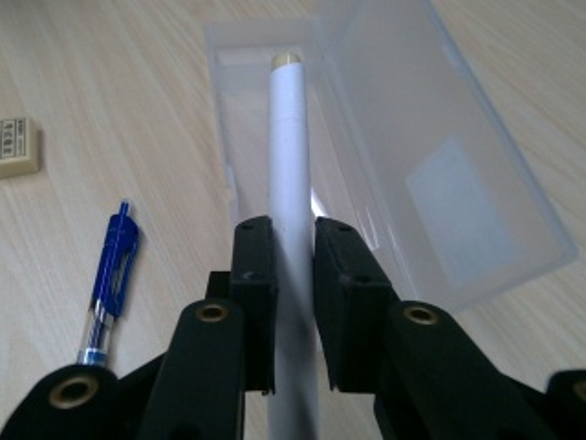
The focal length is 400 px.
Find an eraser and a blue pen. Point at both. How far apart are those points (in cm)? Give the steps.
Eraser: at (13, 151), depth ≈ 21.1 cm
Blue pen: at (121, 239), depth ≈ 19.3 cm
Gap in the image plane ≈ 7.9 cm
Depth gap = 21.1 - 19.3 = 1.8 cm
Total distance = sqrt(gap in the image plane^2 + depth gap^2) = sqrt(7.9^2 + 1.8^2) = 8.1 cm
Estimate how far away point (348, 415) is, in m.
0.170
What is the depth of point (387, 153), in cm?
19.5
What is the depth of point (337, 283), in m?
0.071
